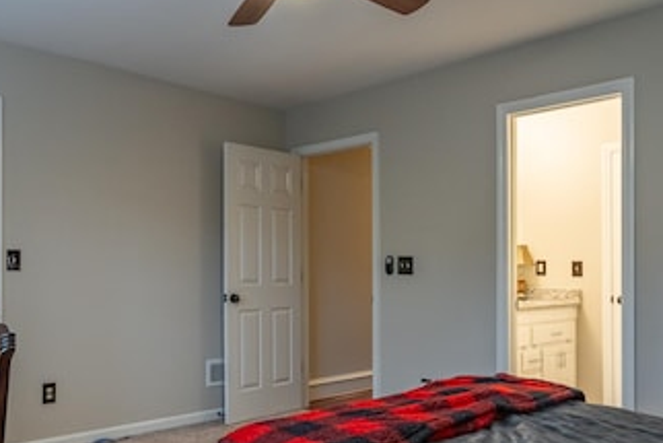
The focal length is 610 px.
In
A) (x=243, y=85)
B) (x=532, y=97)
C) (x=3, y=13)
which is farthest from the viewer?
(x=243, y=85)

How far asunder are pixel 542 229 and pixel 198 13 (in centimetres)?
305

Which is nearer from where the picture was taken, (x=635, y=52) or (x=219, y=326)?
(x=635, y=52)

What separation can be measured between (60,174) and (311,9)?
1820mm

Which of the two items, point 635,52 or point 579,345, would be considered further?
point 579,345

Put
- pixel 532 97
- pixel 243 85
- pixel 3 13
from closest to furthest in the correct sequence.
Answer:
1. pixel 3 13
2. pixel 532 97
3. pixel 243 85

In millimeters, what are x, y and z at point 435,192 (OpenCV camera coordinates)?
(657, -171, 4107)

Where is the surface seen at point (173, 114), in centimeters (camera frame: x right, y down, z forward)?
(-113, -75, 432)

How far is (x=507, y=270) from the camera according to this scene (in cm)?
374

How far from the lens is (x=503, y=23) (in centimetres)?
346

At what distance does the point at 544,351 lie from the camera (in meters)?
4.27

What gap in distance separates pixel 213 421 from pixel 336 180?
2442 millimetres

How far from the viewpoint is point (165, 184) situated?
13.9 ft

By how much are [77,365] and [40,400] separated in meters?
0.30

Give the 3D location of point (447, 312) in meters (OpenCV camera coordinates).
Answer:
(0.73, 0.59, 3.96)

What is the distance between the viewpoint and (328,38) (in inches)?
141

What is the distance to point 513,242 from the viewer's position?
376cm

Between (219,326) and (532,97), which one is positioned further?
(219,326)

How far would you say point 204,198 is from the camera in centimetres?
447

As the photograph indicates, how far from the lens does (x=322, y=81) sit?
14.4 ft

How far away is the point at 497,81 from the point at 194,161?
2091mm

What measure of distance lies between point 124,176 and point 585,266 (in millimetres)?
3460

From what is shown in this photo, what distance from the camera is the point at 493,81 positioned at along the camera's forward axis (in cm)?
390
